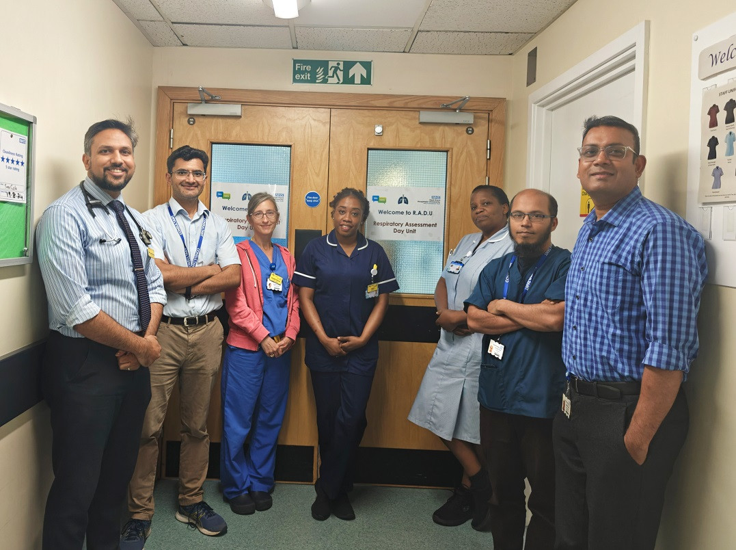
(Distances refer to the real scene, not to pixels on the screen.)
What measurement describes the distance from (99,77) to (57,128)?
19.6 inches

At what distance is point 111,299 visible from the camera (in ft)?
6.44

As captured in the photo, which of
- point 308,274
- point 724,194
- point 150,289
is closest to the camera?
point 724,194

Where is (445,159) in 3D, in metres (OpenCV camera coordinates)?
(0.49, -0.72, 3.28)

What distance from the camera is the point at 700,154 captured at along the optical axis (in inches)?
64.6

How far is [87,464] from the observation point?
190 cm

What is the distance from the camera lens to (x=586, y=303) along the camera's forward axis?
1.68m

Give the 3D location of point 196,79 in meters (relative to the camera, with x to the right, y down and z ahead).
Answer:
(-1.05, -1.19, 3.21)

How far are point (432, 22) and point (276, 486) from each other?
9.19ft

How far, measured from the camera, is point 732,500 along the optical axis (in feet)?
4.94

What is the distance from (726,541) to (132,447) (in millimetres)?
2116

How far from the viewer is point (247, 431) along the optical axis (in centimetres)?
288

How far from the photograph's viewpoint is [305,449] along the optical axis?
327 centimetres

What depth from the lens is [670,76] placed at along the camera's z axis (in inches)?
71.7

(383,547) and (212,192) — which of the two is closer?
(383,547)

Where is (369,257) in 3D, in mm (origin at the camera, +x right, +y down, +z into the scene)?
(8, -96, 2896)

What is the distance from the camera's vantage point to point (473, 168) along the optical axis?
3.27 m

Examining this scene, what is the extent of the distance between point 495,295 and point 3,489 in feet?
6.44

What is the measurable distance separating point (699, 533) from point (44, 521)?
2308mm

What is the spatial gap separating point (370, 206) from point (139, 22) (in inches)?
64.2

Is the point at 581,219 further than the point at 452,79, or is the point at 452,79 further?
the point at 452,79

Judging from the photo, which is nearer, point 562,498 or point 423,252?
point 562,498

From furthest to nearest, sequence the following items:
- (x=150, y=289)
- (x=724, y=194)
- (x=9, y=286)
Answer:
(x=150, y=289), (x=9, y=286), (x=724, y=194)
